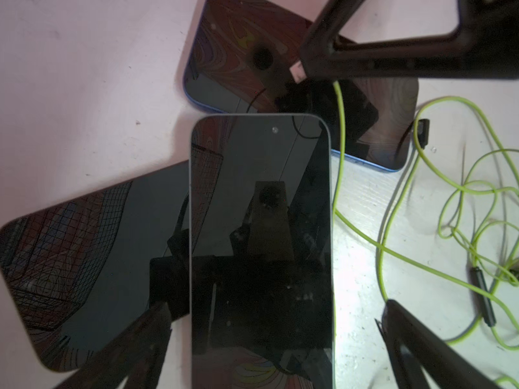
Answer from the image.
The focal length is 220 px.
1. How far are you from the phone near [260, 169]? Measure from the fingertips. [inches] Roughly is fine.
3
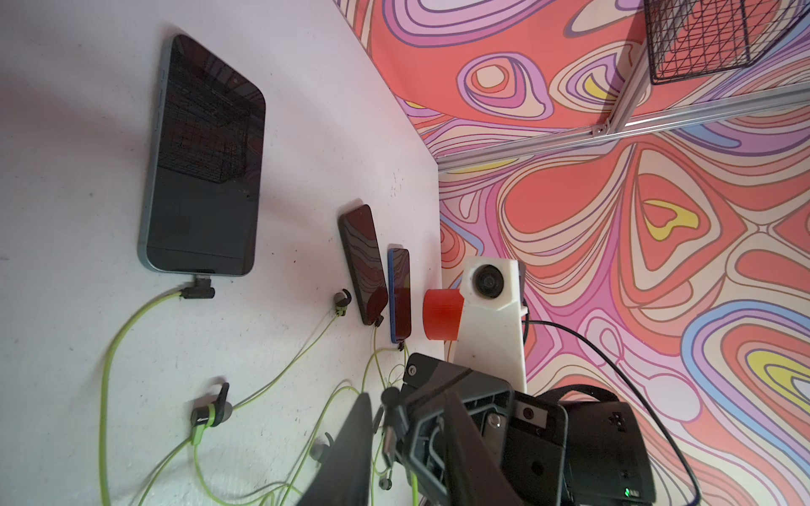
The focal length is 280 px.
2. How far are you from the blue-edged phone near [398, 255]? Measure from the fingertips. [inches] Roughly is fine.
15
